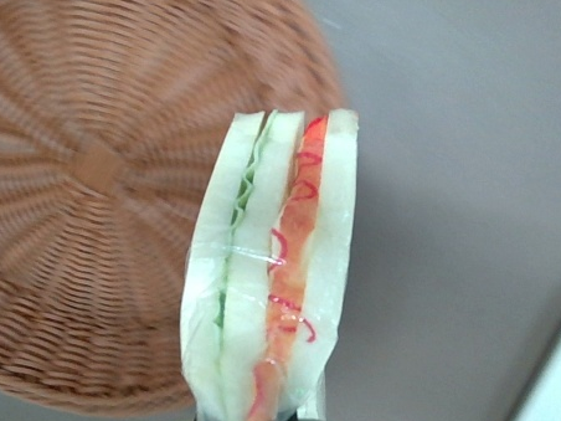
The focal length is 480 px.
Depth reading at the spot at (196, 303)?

0.13 metres

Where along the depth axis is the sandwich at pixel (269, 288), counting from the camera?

0.13 metres

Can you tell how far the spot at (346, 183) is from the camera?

0.15 metres

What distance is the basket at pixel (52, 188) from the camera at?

0.31 metres

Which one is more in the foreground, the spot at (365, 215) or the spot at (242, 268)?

The spot at (242, 268)

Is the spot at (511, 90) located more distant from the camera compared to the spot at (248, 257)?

Yes

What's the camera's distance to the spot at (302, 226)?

0.14 metres

